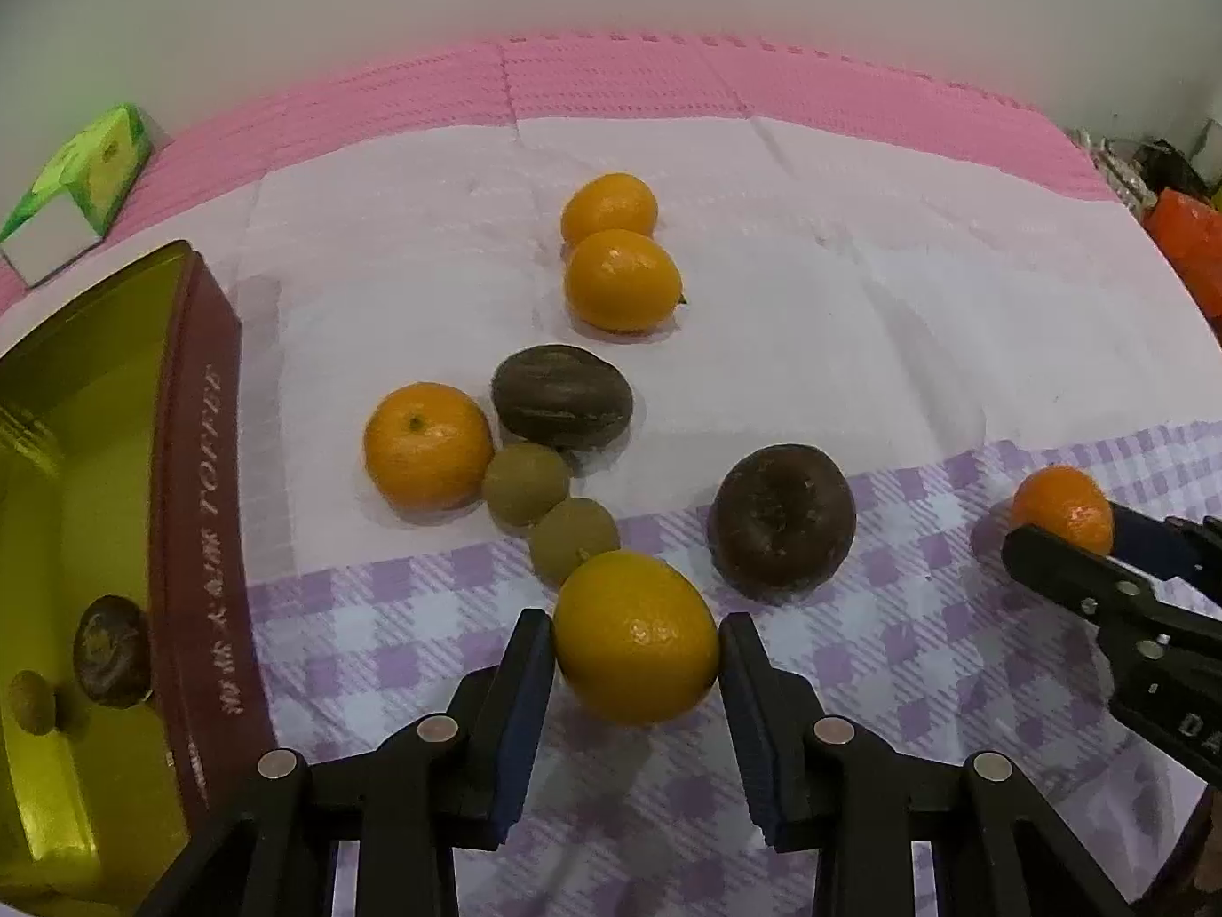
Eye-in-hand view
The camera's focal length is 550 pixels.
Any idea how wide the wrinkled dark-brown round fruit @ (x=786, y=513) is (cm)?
4.2

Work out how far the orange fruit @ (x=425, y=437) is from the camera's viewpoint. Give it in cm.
13.9

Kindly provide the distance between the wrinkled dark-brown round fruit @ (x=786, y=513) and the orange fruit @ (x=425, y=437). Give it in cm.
9.9

